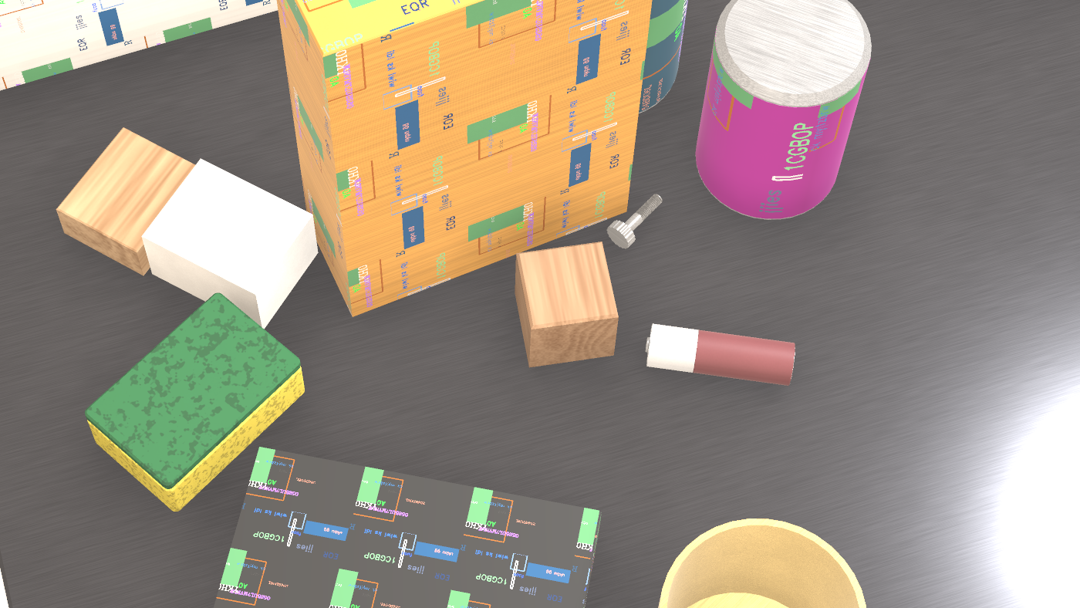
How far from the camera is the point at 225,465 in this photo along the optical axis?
3.180ft

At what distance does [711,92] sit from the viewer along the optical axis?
993mm

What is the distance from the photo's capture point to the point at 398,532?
92.5 centimetres

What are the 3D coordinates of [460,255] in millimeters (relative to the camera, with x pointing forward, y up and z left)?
(1007, 24, 39)

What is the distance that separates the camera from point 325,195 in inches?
37.31

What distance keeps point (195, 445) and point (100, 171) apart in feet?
0.541

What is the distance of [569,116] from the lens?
942mm

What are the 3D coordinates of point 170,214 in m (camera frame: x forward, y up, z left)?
(0.995, 0.044, 0.179)

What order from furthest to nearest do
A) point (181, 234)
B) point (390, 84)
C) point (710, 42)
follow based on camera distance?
point (710, 42), point (181, 234), point (390, 84)

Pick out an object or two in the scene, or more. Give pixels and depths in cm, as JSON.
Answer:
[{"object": "sponge", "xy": [196, 401], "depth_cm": 95.2}, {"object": "can", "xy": [780, 103], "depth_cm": 95.3}]

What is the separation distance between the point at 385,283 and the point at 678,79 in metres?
0.204

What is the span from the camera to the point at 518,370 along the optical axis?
1.001 meters

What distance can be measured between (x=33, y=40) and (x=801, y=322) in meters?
0.415

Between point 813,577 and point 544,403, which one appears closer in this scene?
point 813,577

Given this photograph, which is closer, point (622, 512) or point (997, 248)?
point (622, 512)

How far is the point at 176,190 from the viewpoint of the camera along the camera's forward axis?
3.286 ft

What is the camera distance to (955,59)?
1.098 meters

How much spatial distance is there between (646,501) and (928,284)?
0.188m
